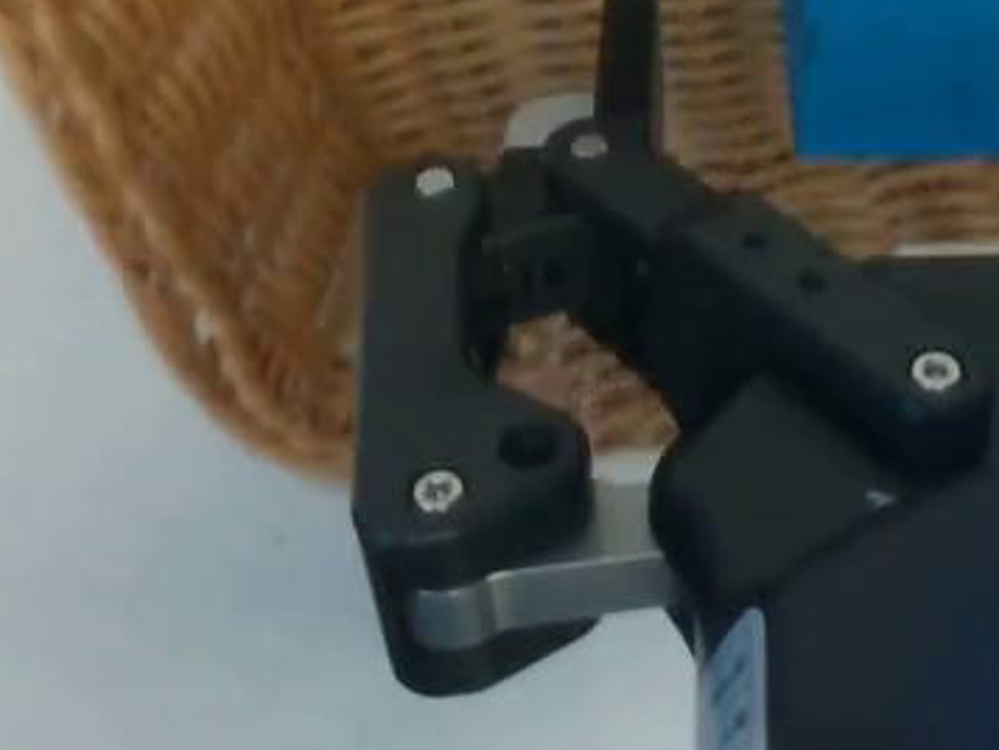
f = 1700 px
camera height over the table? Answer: 29.7 cm
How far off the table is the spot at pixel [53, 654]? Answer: 0.0 cm
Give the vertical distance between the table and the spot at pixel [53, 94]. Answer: 6.4 cm
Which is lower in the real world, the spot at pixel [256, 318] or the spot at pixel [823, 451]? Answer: The spot at pixel [256, 318]
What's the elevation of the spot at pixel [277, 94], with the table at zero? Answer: 2.5 cm
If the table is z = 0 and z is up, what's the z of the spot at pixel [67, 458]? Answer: 0.0 cm
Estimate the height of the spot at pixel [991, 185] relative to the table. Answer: 1.8 cm
